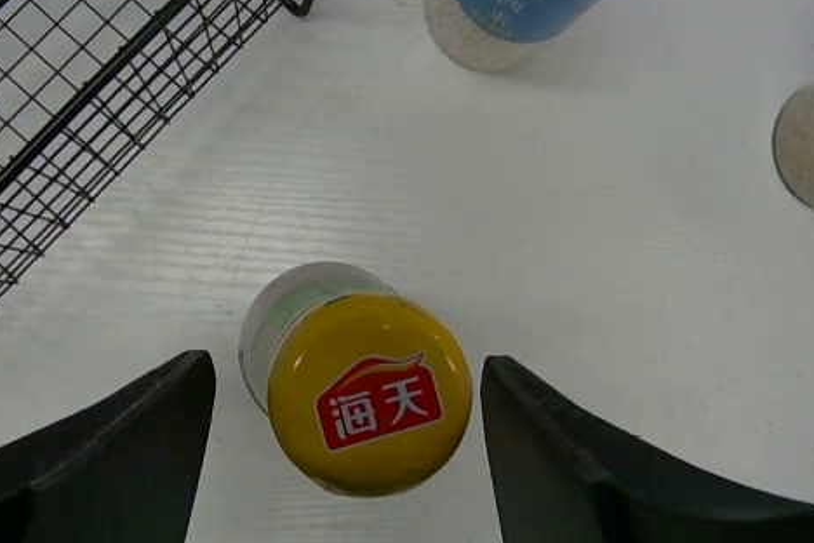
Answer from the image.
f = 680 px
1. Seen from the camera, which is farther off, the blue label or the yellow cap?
Between the blue label and the yellow cap, the object deeper in the scene is the blue label.
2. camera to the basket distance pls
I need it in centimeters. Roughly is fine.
From the lens, the basket is about 27 cm away.
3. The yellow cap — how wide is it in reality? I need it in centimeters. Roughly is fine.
To grasp the yellow cap, the gripper must open about 3 cm.
